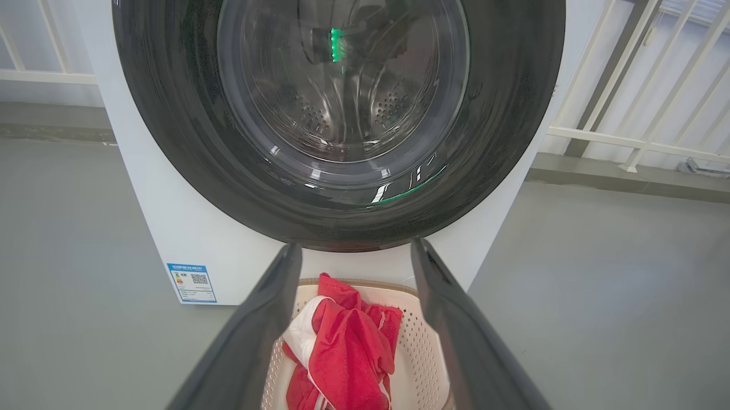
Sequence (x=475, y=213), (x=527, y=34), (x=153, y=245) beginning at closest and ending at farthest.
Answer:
(x=527, y=34), (x=475, y=213), (x=153, y=245)

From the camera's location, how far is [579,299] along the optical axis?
0.667 metres

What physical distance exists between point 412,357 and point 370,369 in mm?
136

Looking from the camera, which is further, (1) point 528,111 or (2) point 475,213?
(2) point 475,213

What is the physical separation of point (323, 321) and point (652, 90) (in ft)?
5.608

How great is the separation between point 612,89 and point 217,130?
1.597 meters

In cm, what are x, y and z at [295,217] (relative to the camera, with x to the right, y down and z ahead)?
(-9.7, 2.6, 38.5)

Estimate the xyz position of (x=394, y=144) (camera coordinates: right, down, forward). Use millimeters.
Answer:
(41, -76, 393)

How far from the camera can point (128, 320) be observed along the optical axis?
1.629 feet

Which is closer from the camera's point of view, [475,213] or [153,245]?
[475,213]

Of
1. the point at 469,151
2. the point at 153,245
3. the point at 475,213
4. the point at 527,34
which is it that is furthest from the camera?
the point at 153,245

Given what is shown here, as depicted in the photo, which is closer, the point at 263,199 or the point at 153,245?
the point at 263,199

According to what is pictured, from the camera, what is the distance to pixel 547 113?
37.4 centimetres

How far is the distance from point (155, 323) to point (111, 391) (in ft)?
0.397

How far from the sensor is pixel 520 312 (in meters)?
0.615

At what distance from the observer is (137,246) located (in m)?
0.643

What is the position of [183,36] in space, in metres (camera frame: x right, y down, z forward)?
(-0.186, -0.168, 0.277)

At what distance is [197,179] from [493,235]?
46.0 cm

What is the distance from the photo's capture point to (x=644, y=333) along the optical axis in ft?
1.946

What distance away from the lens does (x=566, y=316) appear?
2.029 feet

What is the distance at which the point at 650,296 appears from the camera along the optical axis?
27.53 inches

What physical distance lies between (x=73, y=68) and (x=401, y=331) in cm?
141.3

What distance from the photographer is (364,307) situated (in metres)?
0.476
